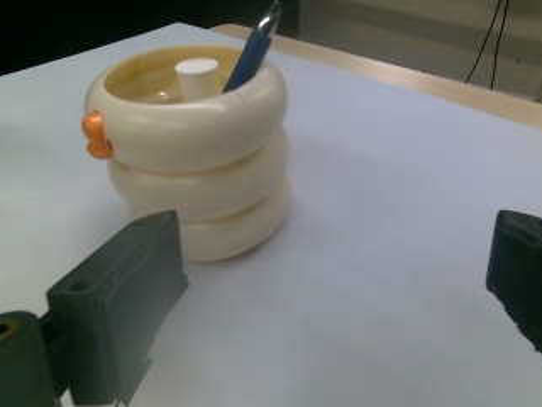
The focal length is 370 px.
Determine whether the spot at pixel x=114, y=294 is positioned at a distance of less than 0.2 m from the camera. yes
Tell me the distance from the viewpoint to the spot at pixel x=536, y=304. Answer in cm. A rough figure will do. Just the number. 7
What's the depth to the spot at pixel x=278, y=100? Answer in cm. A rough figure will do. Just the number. 18
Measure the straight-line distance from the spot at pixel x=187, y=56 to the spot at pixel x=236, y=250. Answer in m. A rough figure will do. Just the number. 0.12
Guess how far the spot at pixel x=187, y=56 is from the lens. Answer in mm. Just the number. 225
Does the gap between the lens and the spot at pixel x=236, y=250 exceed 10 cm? yes
